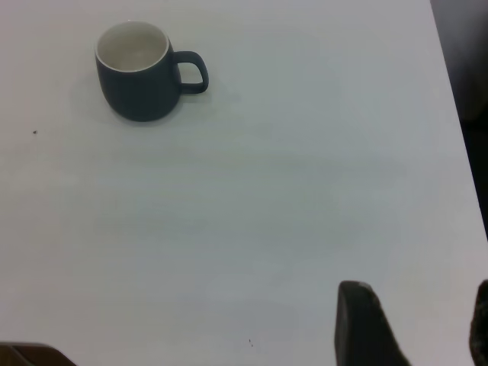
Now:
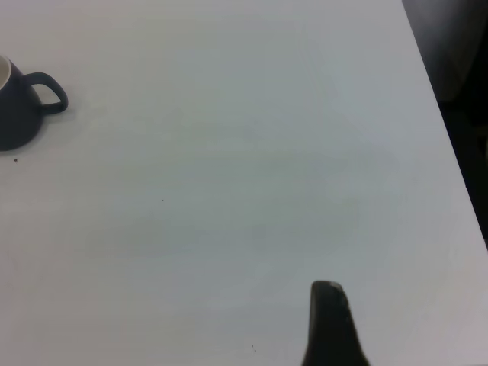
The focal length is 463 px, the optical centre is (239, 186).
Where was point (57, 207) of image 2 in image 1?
[71, 182]
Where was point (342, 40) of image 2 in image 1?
[371, 47]
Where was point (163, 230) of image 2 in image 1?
[173, 217]
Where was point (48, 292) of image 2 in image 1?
[54, 265]
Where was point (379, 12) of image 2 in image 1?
[411, 23]
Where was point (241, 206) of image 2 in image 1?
[253, 201]
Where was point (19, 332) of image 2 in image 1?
[21, 301]
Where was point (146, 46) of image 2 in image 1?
[175, 33]
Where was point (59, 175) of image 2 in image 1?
[77, 151]
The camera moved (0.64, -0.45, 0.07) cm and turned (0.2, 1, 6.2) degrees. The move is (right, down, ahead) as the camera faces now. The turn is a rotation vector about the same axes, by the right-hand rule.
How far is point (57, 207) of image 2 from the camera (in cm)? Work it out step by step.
Same point in image 1: (71, 182)
Lens distortion: small
With the camera's turn undone = (71, 182) rotated by (-0.2, -1, -6.2) degrees = (62, 202)
Disparity in x = 62 - 57 = 5 px, too small to triangulate
Estimated depth: about 52.7 cm
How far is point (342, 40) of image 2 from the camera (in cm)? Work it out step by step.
Same point in image 1: (371, 47)
Lens distortion: small
With the camera's turn undone = (371, 47) rotated by (-0.2, -1, -6.2) degrees = (347, 36)
Disparity in x = 347 - 342 = 5 px, too small to triangulate
Estimated depth: about 64.1 cm
